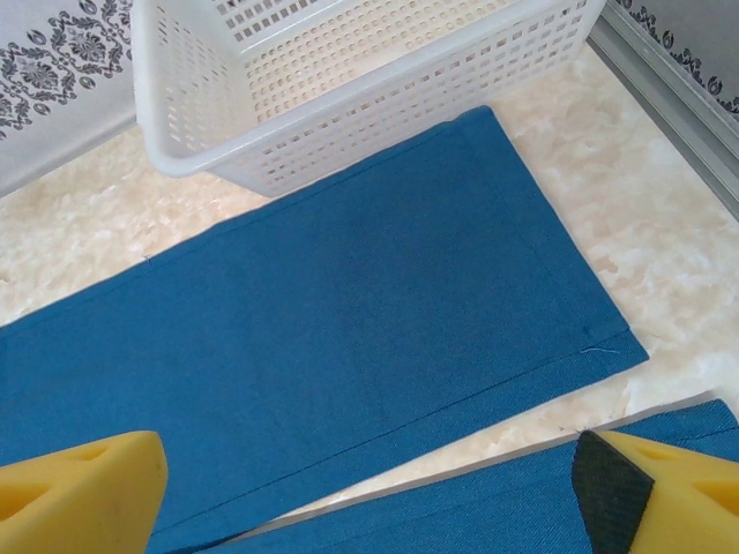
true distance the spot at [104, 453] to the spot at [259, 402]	10.1 in.
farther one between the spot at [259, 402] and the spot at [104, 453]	The spot at [259, 402].
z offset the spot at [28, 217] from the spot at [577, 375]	8.6 in.
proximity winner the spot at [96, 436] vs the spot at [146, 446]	The spot at [146, 446].
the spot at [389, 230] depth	13.7 in.
